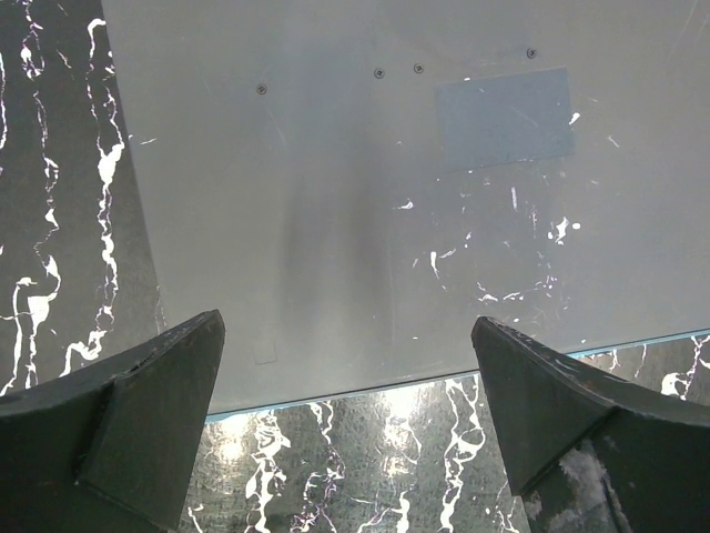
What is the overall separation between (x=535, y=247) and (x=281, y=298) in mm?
156

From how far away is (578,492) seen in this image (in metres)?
0.08

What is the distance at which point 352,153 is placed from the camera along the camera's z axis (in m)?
0.25

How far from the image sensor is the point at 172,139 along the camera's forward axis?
244 millimetres

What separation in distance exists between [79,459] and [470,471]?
305mm

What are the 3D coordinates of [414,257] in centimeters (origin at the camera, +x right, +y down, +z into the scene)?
(3.4, -0.8, 25.9)

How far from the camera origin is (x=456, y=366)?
26.6 centimetres

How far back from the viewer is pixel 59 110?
28.0 centimetres

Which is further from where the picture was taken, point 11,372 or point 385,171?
point 11,372

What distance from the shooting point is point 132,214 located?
0.29 metres

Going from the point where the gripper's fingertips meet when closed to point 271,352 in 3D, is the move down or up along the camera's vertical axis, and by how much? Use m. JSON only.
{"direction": "down", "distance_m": 0.030}

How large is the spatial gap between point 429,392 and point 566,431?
0.23 meters

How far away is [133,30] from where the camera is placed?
0.24 metres

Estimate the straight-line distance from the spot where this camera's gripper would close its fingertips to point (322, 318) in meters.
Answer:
0.11

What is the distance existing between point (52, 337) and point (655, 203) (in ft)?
1.32

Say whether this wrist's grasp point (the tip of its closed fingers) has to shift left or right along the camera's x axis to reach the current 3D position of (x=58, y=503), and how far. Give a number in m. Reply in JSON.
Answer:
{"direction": "left", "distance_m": 0.045}

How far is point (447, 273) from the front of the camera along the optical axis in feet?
0.86

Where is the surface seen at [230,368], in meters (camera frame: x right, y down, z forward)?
(-0.075, 0.058, 0.257)

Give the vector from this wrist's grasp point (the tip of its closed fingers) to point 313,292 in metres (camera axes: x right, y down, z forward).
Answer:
(-0.024, -0.006, 0.108)

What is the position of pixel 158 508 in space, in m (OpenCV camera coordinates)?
(-0.046, 0.055, 0.099)

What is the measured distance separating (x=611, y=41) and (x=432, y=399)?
10.04 inches

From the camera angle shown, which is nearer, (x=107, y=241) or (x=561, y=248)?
(x=561, y=248)

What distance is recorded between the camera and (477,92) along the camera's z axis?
0.829ft

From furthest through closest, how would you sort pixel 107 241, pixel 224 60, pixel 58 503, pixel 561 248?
pixel 107 241 → pixel 561 248 → pixel 224 60 → pixel 58 503

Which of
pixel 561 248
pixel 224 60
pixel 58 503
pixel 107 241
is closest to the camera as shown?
pixel 58 503

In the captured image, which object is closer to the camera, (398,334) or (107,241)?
(398,334)

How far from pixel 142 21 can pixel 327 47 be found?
103 mm
